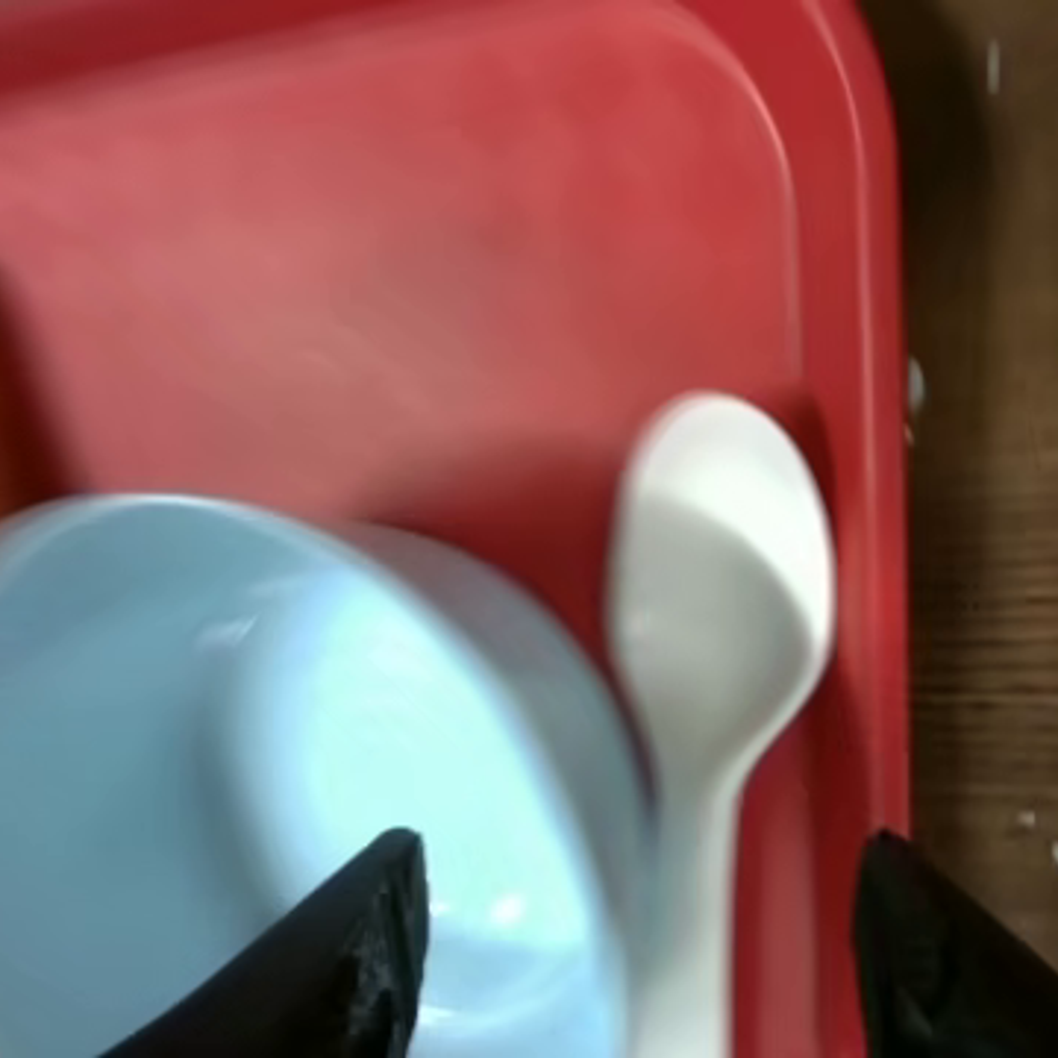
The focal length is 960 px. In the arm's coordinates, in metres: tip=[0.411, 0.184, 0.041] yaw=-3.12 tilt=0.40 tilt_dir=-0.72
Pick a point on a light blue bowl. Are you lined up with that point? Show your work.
Light blue bowl: at (233, 689)
Spot straight below the gripper: (715, 752)
Gap right in the image ≈ -0.077 m
Gap up in the image ≈ 0.001 m
Image right, in the arm's axes = (cos(yaw), sin(yaw)) = (cos(-3.12), sin(-3.12)) = (-1.000, -0.022)
Image up, in the arm's axes = (-sin(yaw), cos(yaw)) = (0.022, -1.000)
Move = gap right × image right + gap up × image up = -0.077 × (-1.000, -0.022) + 0.001 × (0.022, -1.000) = (0.077, 0.001) m
Target = tip + move = (0.411, 0.184) + (0.077, 0.001) = (0.488, 0.185) m
Length of the move = √(0.077² + 0.001²) = 0.077 m
Lined up (within 0.02 m)? 0.077 ≥ 0.02, so no
